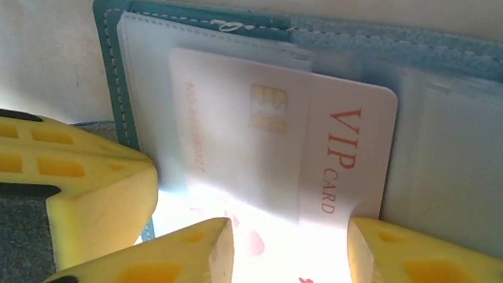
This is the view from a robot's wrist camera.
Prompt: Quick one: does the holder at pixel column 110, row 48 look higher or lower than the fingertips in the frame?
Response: In the frame, the holder at pixel column 110, row 48 appears higher than the fingertips.

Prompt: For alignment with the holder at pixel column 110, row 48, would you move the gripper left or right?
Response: Left, no doubt.

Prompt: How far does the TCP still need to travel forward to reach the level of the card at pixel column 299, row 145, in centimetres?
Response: About 0.7 cm, forward only.

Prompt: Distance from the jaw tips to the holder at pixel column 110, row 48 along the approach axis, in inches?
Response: Close to 1.2 in.

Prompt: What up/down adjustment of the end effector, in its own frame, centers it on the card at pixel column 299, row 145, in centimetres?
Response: Go 2.2 cm up.

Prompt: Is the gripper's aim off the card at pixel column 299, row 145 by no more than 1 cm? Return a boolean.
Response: false

